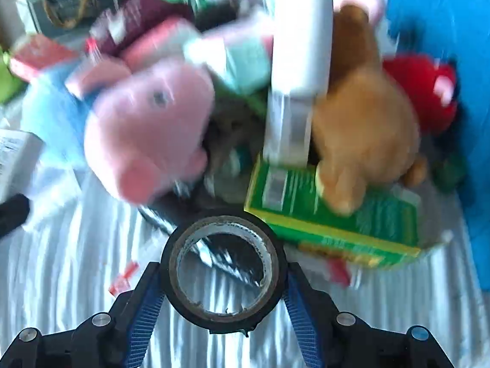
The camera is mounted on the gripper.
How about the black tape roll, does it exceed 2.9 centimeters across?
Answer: Yes.
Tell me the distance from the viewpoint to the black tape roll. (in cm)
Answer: Approximately 11.0 centimeters.
